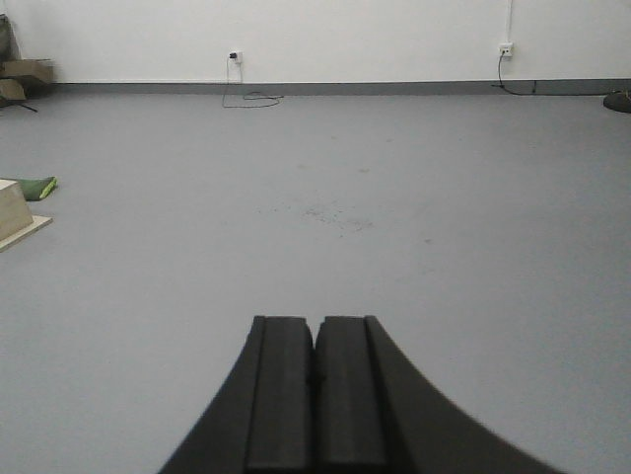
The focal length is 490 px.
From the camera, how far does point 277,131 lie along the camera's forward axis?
3.174 m

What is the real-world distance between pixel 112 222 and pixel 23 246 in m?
0.369

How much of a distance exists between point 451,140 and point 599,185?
83.9 centimetres

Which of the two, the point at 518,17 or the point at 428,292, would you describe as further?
the point at 518,17

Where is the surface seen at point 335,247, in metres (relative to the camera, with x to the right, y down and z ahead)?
(0.064, 0.097, 1.856)

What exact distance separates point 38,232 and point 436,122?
225.2cm

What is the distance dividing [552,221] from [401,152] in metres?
0.972

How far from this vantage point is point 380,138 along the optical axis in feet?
9.438

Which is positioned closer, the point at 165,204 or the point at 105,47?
the point at 165,204

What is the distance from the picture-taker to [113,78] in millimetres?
4582

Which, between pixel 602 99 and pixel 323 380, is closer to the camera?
pixel 323 380

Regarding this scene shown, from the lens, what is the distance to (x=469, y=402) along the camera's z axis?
3.871ft

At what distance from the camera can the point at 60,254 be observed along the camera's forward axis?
2.011 metres

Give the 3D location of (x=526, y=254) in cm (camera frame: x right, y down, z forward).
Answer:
(71.9, 11.2, 169.8)

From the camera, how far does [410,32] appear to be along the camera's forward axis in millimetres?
3479

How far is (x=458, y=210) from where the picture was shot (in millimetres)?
2012

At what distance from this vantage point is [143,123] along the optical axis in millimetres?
3640

